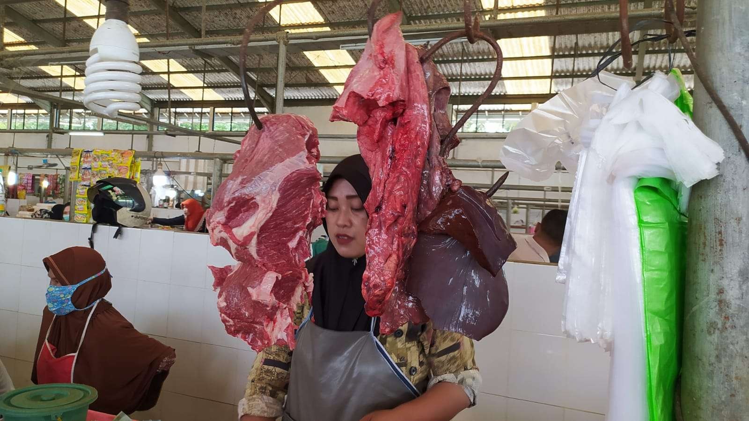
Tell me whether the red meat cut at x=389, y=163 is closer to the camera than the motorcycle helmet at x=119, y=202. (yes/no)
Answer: yes
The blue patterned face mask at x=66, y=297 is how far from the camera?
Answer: about 1.96 m
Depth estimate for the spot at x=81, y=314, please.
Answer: about 2.00 m
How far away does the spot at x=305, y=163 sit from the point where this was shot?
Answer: about 1.13 m
